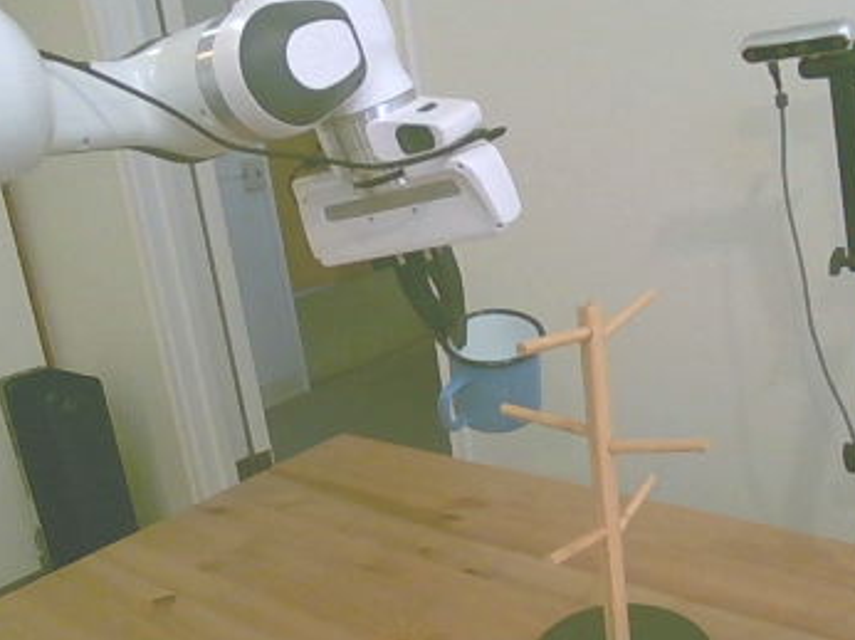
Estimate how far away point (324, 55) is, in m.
0.69
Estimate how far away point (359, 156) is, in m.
0.76
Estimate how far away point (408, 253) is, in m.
0.83
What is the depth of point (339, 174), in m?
0.78
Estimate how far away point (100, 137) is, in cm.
68.3
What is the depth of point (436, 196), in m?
0.78
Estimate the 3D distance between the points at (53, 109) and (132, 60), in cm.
18.5
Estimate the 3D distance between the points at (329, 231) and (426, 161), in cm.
13.3
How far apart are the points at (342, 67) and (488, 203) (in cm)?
15.0
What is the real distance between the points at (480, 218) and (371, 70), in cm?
14.0
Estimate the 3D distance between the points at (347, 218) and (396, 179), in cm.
7.2
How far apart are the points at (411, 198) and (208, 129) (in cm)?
16.9
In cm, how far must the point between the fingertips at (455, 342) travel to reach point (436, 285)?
6.1
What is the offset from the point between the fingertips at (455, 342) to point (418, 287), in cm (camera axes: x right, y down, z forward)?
-3.1, -4.7, -2.4
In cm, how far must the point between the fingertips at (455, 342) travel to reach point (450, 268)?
7.0
